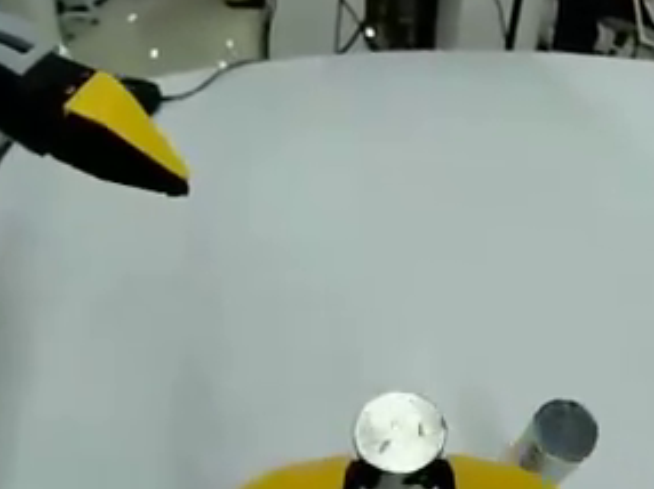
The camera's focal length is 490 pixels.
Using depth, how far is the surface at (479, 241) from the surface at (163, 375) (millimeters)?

About 176 mm

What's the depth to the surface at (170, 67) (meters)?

About 2.336 m

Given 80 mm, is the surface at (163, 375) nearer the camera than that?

No

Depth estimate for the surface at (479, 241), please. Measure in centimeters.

About 25.7 cm

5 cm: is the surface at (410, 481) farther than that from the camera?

Yes

